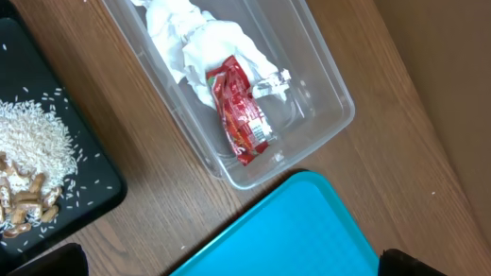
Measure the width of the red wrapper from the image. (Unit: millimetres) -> Roughly 49 mm.
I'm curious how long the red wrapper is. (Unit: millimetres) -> Roughly 124 mm.
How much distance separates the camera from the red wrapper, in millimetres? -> Roughly 397 mm.
